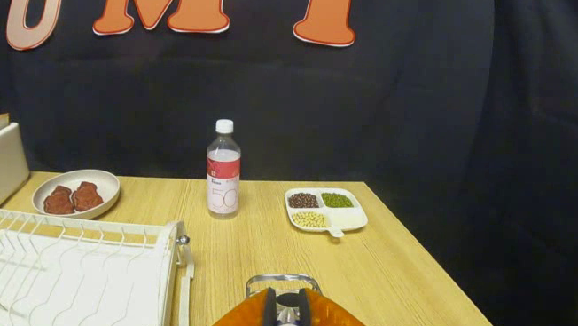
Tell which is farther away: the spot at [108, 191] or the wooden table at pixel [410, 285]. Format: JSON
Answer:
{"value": "spot at [108, 191]"}
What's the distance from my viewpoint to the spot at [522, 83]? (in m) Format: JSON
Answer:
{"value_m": 0.554}
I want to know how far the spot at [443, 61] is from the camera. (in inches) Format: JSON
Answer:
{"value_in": 26.2}
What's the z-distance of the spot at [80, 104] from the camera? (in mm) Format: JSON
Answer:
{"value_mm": 591}
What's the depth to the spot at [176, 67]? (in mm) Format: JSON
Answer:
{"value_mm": 608}
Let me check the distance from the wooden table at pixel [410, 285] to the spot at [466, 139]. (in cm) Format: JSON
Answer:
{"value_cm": 57.2}
